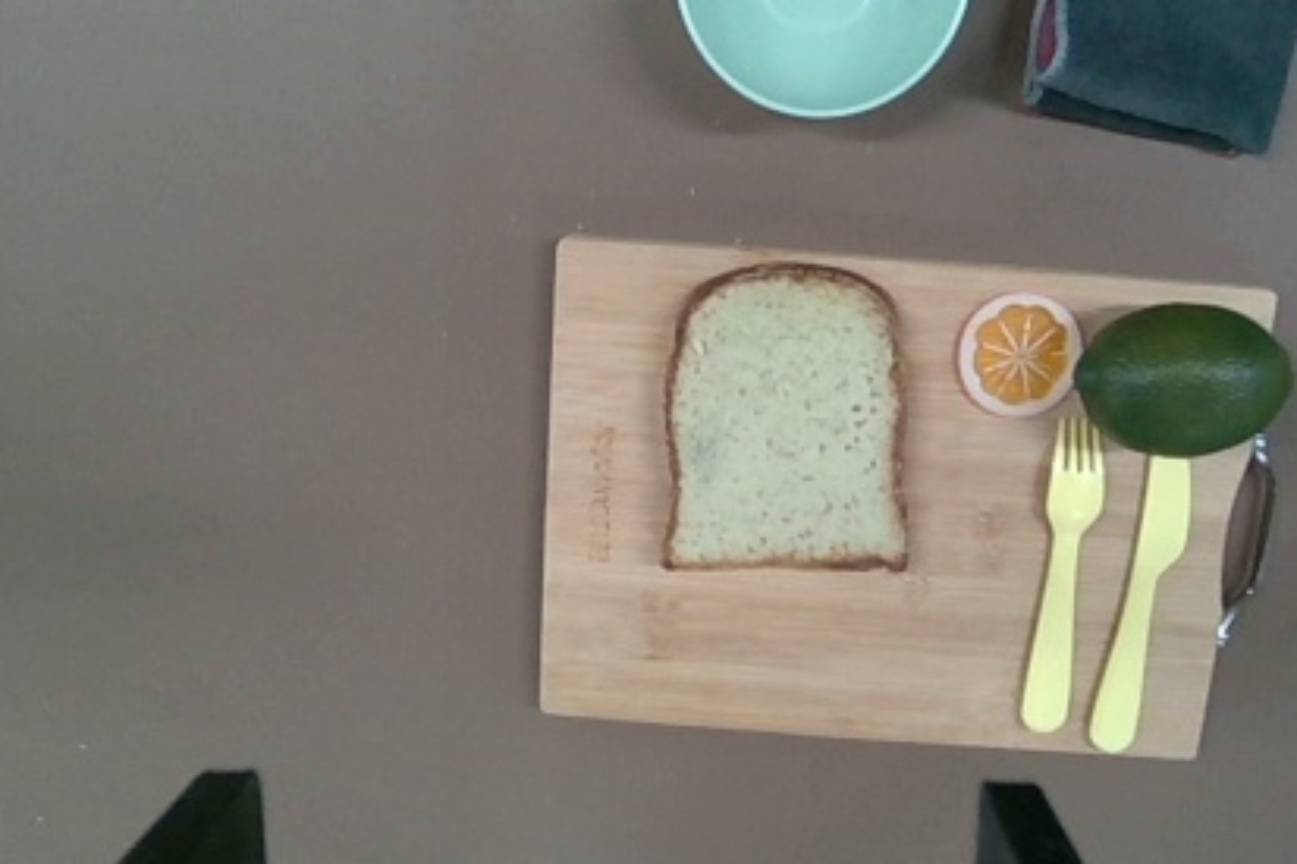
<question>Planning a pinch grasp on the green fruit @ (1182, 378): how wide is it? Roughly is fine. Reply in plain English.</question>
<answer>Maybe 8 cm.</answer>
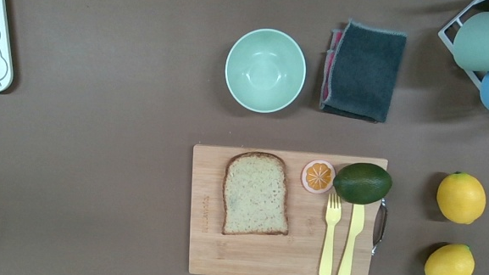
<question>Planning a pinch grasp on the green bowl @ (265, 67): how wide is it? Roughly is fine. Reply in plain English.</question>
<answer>Maybe 12 cm.</answer>
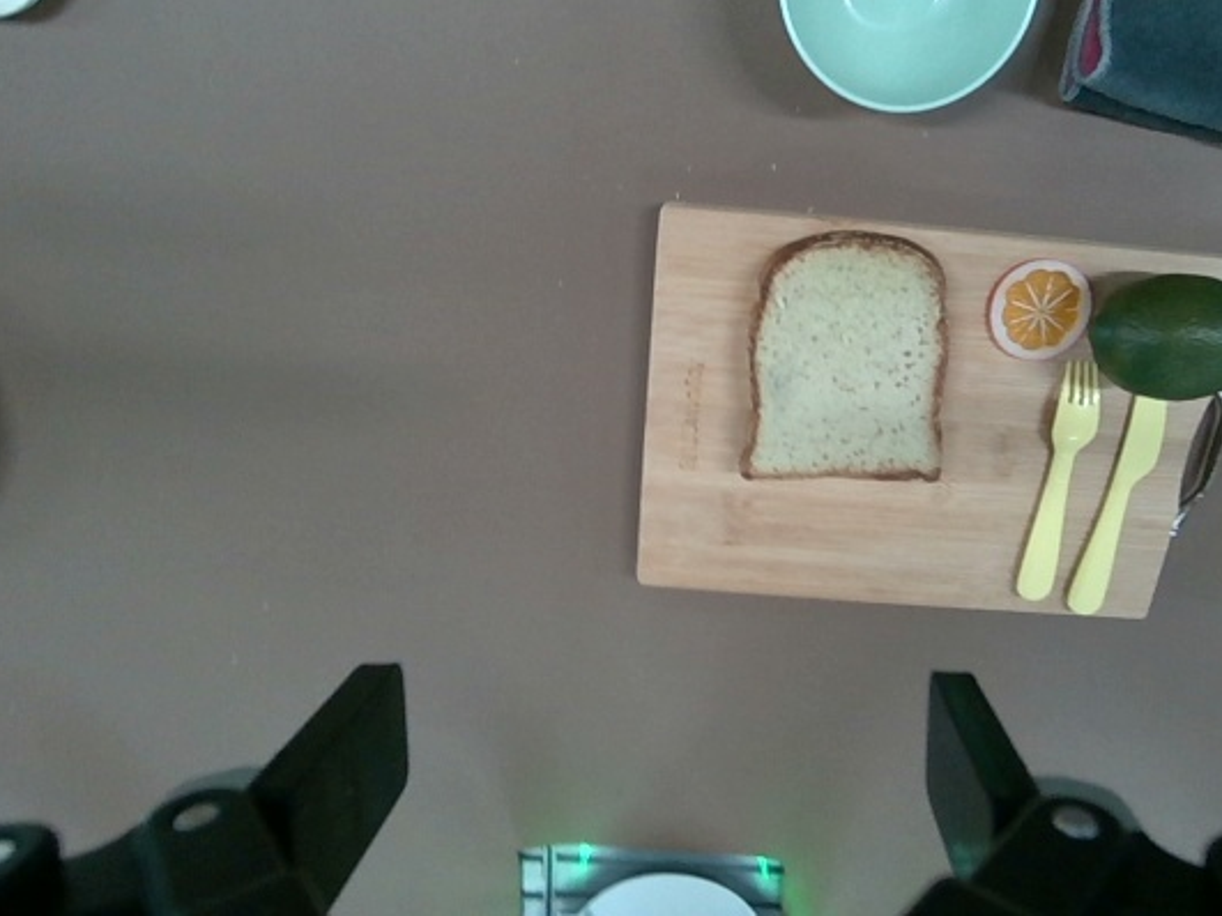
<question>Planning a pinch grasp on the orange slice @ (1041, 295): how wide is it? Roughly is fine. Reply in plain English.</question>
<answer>Maybe 6 cm.</answer>
